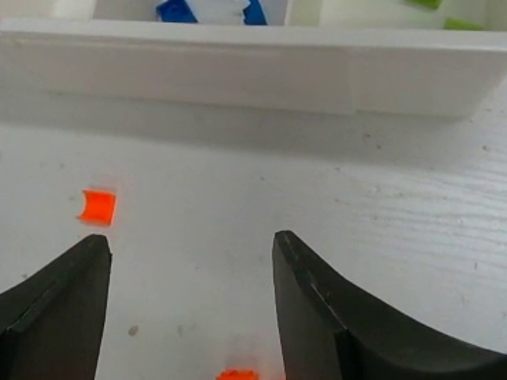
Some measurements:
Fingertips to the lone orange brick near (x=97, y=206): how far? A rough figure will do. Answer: 153mm
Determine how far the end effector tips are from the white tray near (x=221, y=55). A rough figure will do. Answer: 91mm
